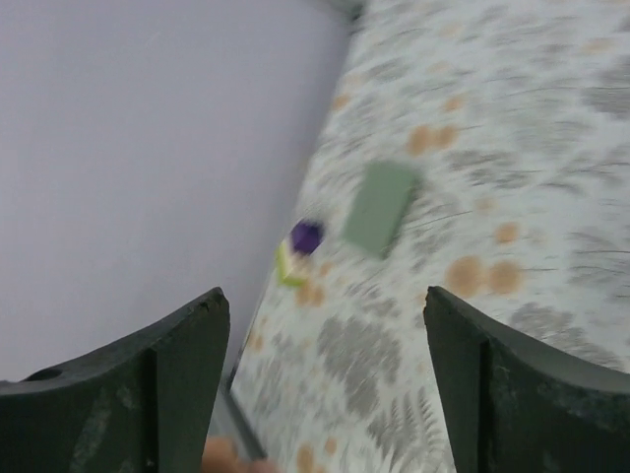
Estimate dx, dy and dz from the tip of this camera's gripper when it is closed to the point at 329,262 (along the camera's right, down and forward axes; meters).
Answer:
(0.016, 0.015, 0.427)

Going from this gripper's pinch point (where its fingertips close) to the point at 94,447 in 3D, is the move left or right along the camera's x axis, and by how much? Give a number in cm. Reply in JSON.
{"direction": "left", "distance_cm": 3.8}

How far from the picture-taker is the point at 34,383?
6.8 centimetres

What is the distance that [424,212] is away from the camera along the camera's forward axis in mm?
446

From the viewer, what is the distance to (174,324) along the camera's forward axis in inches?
4.16

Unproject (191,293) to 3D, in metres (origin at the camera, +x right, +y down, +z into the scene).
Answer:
(-0.220, 0.101, 0.767)

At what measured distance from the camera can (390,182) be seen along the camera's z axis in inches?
18.93

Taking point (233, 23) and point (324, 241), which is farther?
point (233, 23)

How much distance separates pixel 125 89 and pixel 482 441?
2.266 feet

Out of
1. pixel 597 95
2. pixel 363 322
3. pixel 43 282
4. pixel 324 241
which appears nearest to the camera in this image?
pixel 597 95

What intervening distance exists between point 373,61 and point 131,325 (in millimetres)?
581

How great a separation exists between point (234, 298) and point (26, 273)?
33.0cm

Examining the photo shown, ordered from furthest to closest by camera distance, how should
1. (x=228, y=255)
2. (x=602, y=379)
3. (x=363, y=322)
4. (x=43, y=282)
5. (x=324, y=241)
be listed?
(x=228, y=255) > (x=43, y=282) > (x=324, y=241) > (x=363, y=322) > (x=602, y=379)

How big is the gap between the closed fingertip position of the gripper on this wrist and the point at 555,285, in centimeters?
23.8

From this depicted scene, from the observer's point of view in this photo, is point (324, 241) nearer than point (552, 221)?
No

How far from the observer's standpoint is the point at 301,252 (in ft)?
2.02

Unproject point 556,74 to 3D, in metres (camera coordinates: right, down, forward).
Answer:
(0.206, -0.138, 0.354)

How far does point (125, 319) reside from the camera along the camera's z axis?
0.73m

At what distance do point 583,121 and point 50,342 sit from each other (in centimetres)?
76.9

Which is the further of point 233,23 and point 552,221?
point 233,23

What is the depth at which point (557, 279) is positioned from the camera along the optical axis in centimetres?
30.9

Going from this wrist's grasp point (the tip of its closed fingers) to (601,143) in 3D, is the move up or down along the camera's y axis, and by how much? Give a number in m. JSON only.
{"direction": "up", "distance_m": 0.089}

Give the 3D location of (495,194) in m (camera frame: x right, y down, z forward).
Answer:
(0.162, -0.037, 0.375)

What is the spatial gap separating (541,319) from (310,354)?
31.8 cm

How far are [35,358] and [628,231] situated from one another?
79.0cm

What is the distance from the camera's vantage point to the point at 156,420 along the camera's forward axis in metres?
0.09

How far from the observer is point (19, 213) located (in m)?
0.62
